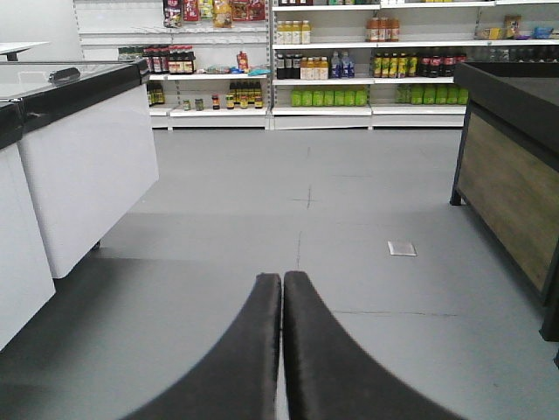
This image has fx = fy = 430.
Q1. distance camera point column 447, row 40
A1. Depth: 378.7 centimetres.

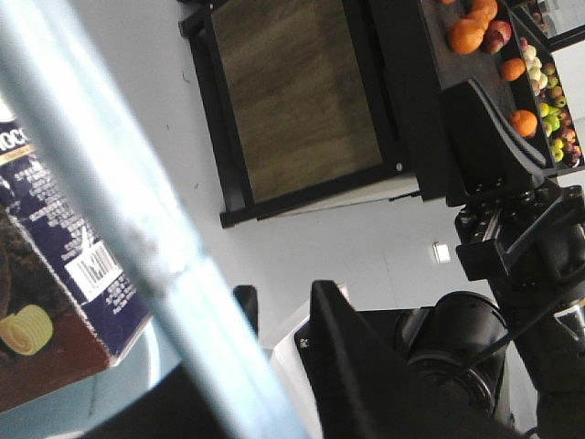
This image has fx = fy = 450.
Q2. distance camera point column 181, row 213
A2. Depth: 6.6 centimetres.

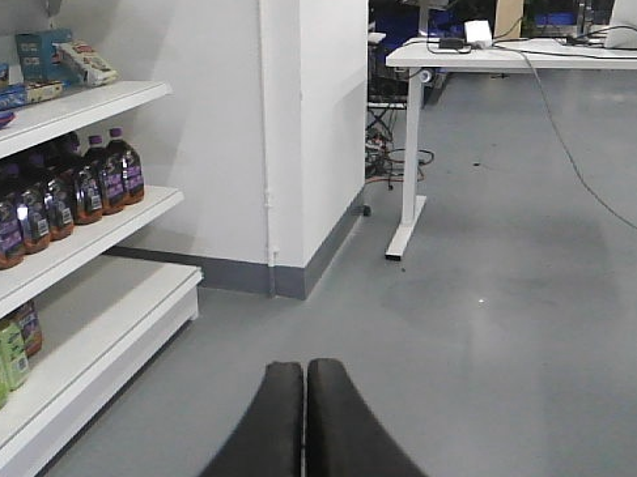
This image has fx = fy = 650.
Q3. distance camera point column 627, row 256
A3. Depth: 237.1 centimetres.

